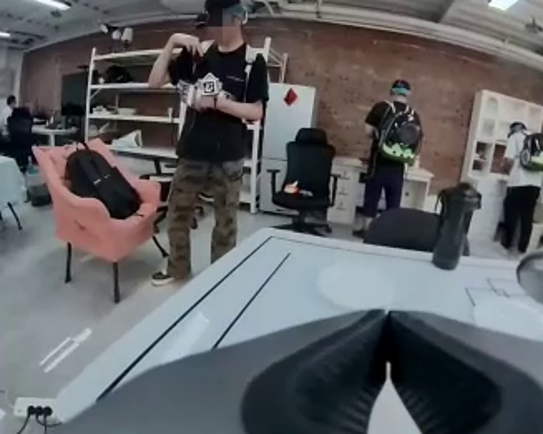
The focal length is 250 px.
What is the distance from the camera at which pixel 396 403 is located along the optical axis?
0.250 metres

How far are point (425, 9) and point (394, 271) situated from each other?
3.412 meters

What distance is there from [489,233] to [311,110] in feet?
8.219

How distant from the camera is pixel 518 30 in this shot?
4.971 ft

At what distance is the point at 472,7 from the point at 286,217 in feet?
10.893

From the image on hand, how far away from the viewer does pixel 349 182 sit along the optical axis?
264.4 centimetres

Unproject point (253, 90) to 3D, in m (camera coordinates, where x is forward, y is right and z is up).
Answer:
(1.276, -0.130, 0.649)

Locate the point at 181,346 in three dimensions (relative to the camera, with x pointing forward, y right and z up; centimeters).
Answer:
(35.1, -13.1, -17.3)

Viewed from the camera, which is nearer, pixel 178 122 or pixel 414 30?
pixel 414 30

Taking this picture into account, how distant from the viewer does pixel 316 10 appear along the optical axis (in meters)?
2.299

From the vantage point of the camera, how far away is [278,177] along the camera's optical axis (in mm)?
2806

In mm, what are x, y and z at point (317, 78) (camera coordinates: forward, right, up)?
(2866, 478, 1725)

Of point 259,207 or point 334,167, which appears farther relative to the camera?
point 259,207

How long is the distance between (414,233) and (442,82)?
2725mm

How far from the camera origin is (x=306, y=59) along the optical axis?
2.837 m

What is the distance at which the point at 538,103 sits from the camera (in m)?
1.813

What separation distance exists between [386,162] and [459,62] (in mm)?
1947

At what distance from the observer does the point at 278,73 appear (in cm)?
296.6

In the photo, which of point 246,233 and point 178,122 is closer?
point 246,233

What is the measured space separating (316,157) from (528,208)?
2.235 meters

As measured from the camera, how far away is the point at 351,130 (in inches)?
114.91
